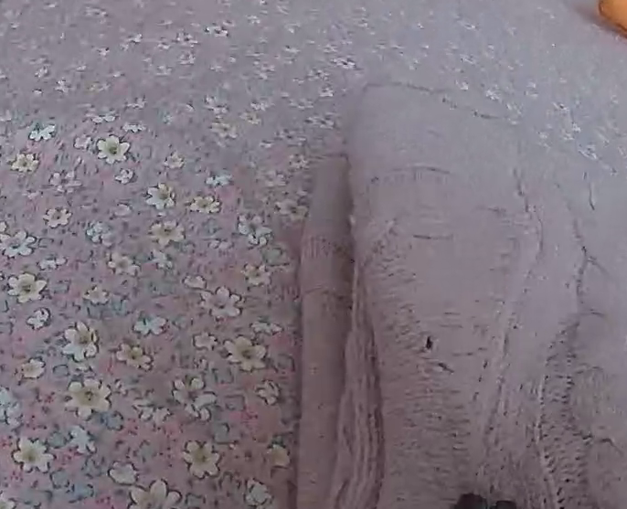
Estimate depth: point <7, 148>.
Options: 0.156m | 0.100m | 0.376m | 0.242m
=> 0.242m
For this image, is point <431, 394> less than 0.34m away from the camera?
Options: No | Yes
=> Yes
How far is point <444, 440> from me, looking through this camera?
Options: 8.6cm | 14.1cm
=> 14.1cm
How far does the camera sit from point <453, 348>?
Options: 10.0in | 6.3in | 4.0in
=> 6.3in
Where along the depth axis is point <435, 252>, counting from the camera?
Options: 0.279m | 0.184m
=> 0.184m
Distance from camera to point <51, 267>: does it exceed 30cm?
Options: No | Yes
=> No
